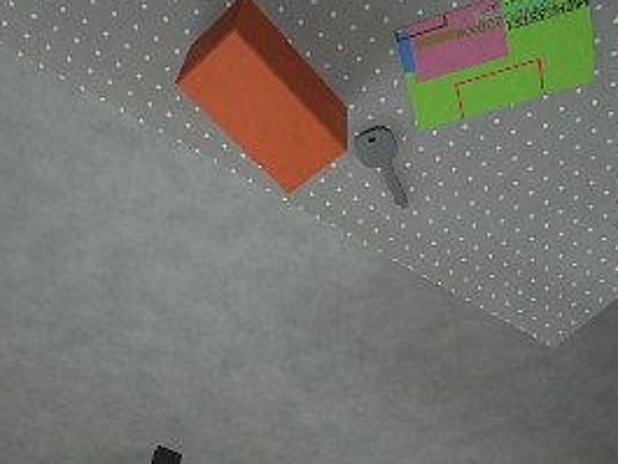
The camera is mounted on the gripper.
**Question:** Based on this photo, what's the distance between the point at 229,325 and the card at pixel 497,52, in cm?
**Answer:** About 133.9 centimeters, straight-line.

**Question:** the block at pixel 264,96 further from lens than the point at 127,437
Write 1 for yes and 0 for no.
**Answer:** 0

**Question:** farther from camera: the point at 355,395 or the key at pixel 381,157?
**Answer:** It would be the point at 355,395.

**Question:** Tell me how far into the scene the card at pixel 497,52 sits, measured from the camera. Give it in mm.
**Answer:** 353 millimeters from the camera.

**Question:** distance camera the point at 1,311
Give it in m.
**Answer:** 1.630 meters, roughly.

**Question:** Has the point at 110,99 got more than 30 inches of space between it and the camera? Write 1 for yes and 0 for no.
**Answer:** 0

